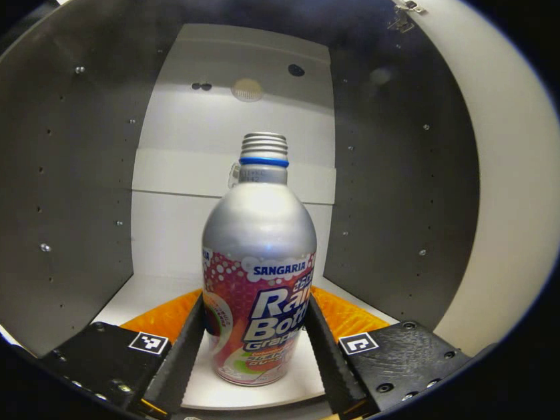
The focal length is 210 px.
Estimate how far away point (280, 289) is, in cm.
8.4
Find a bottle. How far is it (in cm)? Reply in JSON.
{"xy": [258, 286], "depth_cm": 8.3}
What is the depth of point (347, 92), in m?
0.309
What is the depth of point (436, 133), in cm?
15.4
